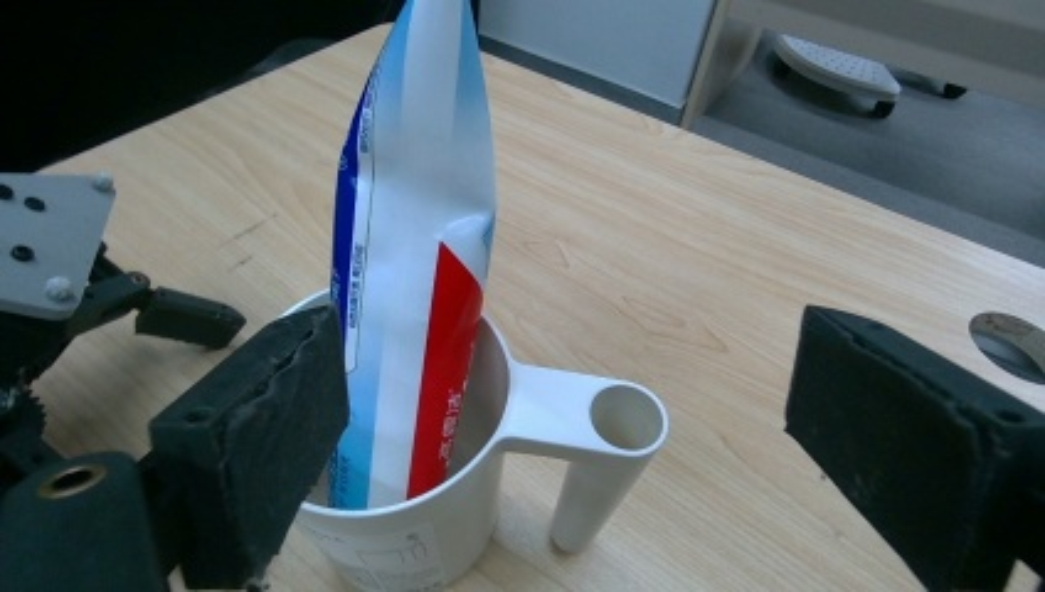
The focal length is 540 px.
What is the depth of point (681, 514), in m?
0.222
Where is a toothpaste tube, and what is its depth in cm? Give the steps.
Position in the image: (415, 203)
Opposite edges: (333, 250), (488, 258)
Apparent span = √((488 - 333)² + (258 - 250)²) = 155 px
Actual span ≈ 4.2 cm
Distance from the camera = focal length · actual span / apparent span = 540 · 4.2 / 155 = 14.6 cm
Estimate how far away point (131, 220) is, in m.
0.327
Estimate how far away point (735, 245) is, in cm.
33.7
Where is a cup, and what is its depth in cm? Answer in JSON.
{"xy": [577, 418], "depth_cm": 14.1}
